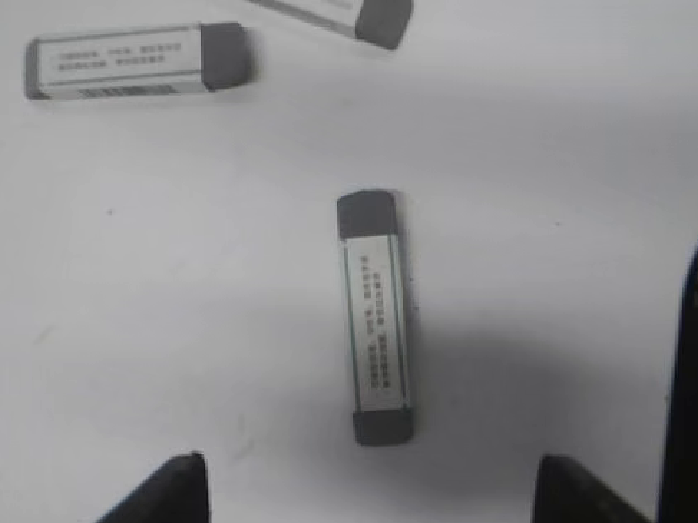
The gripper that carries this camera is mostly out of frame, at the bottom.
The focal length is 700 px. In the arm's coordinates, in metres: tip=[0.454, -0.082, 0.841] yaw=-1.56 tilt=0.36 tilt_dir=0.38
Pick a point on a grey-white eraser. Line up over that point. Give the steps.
Grey-white eraser: at (188, 58)
Where the gripper would land: (395, 429)
Error right in the image: about -0.056 m
Error up in the image: about 0.100 m
Image right, in the arm's axes = (cos(yaw), sin(yaw)) = (cos(-1.56), sin(-1.56)) = (0.011, -1.000)
Image up, in the arm's axes = (-sin(yaw), cos(yaw)) = (1.000, 0.011)
Move = error right * image right + error up * image up = -0.056 * (0.011, -1.000) + 0.100 * (1.000, 0.011) = (0.099, 0.057) m
New position = tip + move = (0.454, -0.082) + (0.099, 0.057) = (0.553, -0.025) m
Distance to move = sqrt(0.099^2 + 0.057^2) = 0.114 m
Lined up to begin with (within 0.02 m)? 0.114 >= 0.02, so no
